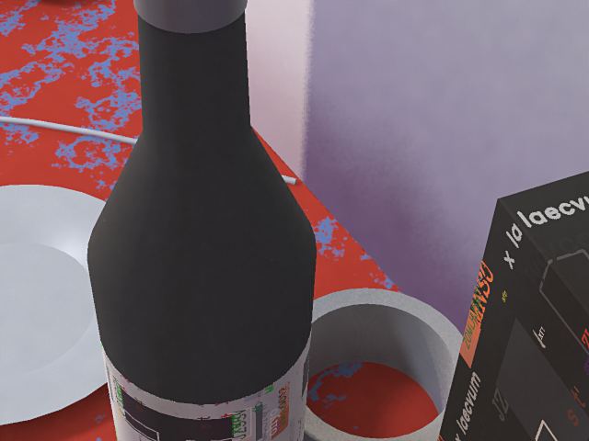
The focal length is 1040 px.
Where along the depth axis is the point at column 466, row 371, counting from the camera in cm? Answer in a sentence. The depth is 40.3 cm.
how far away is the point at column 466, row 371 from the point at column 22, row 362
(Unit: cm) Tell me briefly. 24.3 cm or so.
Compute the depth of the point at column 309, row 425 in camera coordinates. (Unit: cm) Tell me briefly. Somewhere near 45.9 cm.
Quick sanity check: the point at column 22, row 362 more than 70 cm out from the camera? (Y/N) N
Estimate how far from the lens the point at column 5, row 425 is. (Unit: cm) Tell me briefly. About 51.0 cm.
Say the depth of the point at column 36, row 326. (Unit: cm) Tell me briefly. Maybe 54.7 cm.
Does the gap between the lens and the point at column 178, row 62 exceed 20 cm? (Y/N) Y
